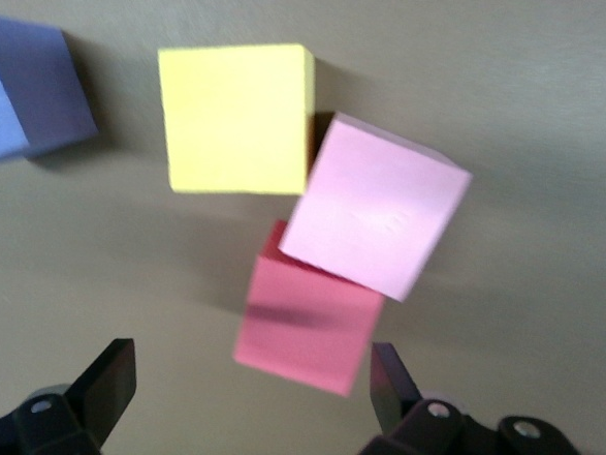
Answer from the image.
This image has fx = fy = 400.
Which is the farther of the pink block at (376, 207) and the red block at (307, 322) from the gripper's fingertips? The pink block
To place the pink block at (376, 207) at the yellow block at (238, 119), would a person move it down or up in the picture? Up
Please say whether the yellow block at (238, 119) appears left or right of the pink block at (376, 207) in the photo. Left
